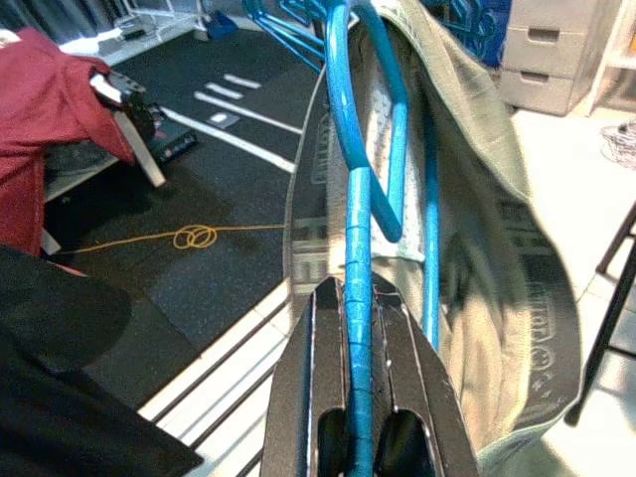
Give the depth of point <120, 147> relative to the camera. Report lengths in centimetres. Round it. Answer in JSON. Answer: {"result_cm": 123}
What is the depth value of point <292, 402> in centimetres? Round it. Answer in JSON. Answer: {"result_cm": 7}
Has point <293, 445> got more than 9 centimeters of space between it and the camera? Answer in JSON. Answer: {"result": false}
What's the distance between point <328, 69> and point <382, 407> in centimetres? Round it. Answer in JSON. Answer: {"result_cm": 8}
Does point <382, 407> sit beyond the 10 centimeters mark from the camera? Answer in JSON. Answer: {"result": false}
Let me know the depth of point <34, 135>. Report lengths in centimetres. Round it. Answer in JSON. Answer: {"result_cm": 110}
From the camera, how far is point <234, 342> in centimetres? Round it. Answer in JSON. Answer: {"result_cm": 105}
